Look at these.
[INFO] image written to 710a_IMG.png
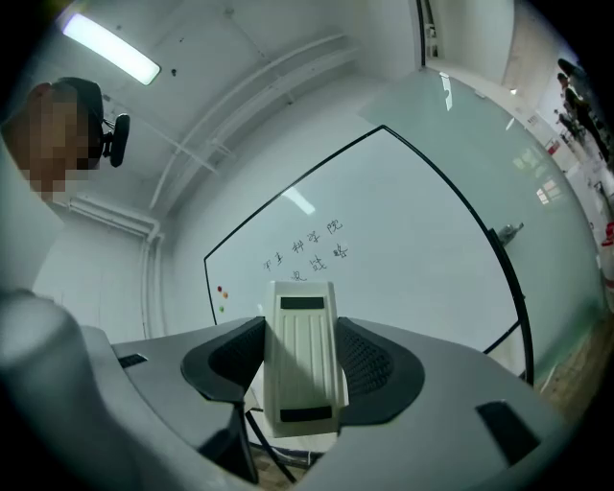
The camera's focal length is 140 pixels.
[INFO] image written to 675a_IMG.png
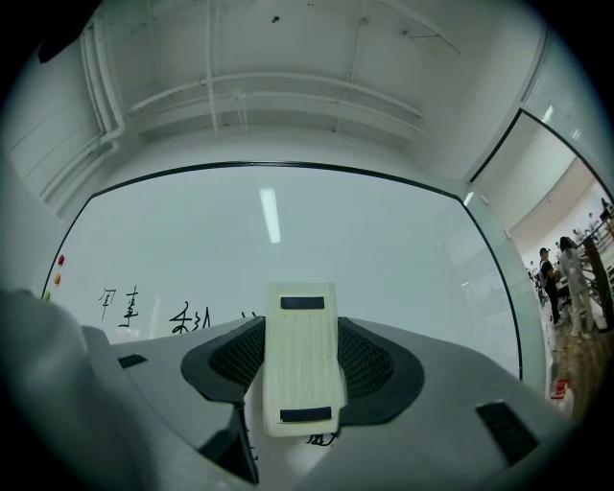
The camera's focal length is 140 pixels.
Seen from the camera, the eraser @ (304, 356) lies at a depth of 9.0 centimetres.
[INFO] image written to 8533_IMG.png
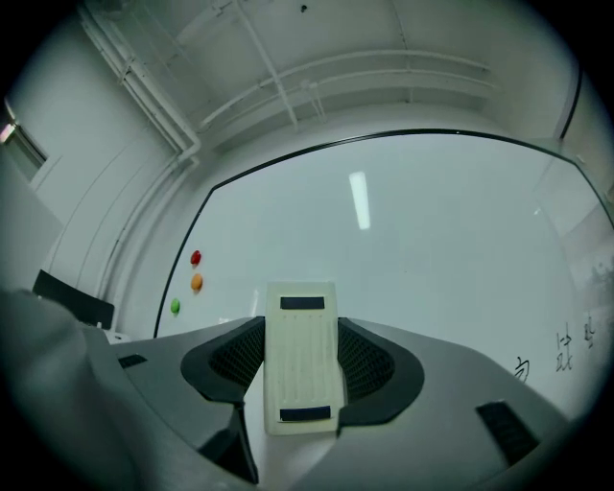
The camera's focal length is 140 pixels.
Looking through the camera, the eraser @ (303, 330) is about 9.7 centimetres away.
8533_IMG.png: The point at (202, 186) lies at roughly 148.1 centimetres from the camera.
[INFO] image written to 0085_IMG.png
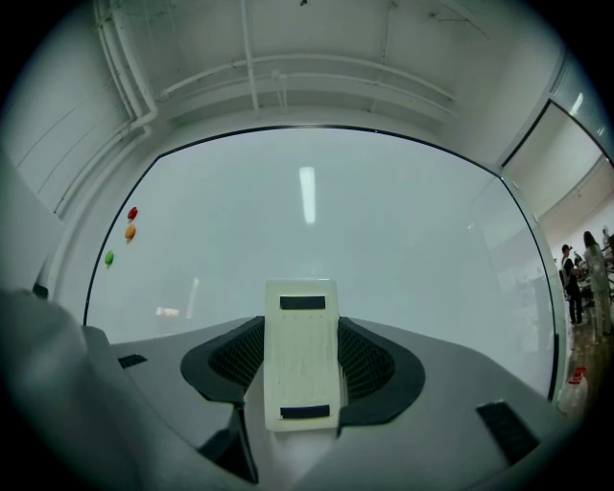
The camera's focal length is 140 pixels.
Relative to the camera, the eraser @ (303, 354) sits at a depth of 8.2 centimetres.
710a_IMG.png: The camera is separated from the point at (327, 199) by 52.4 centimetres.
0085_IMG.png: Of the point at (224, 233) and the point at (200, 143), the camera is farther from the point at (200, 143).
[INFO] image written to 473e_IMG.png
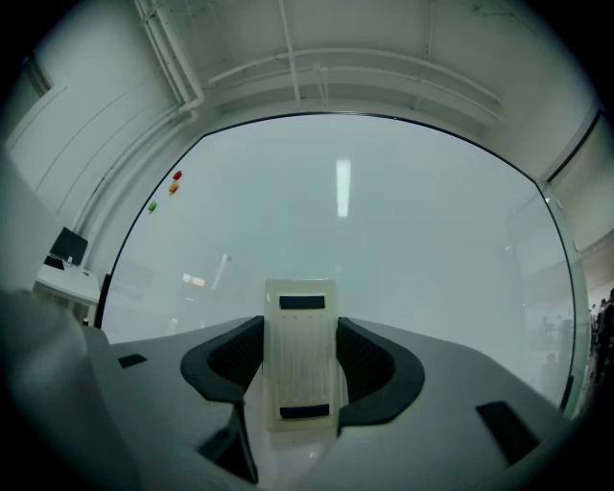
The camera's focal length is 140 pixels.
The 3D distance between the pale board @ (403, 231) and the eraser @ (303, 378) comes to 15.8 centimetres.
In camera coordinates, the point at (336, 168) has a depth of 19.1 centimetres.
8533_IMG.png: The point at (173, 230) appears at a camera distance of 125.1 centimetres.
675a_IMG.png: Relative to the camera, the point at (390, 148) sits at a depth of 165.8 centimetres.
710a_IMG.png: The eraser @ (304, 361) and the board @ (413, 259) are 41.9 centimetres apart.
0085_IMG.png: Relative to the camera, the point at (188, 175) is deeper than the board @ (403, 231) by 6.4 centimetres.
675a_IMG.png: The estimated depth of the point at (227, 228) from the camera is 16.0 centimetres.
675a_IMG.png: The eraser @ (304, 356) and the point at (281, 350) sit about 1.7 centimetres from each other.
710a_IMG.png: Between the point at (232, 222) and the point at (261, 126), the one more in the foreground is the point at (232, 222).
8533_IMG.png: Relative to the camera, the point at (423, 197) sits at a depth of 13.4 centimetres.
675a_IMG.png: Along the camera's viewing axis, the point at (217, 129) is 101.2 centimetres out.
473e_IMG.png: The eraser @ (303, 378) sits 7.4 centimetres from the camera.
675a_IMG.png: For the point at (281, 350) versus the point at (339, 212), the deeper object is the point at (339, 212).
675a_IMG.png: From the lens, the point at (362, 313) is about 12.8 centimetres away.
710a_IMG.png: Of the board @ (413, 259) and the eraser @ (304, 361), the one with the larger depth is the board.
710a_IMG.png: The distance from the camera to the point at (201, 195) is 173.6 centimetres.
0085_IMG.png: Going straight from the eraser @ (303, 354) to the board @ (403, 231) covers 16.1 centimetres.
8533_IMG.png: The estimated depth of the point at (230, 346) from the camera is 6.1 centimetres.
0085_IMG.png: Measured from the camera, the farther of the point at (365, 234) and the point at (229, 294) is the point at (365, 234).
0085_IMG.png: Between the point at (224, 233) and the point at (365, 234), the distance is 15.9 centimetres.
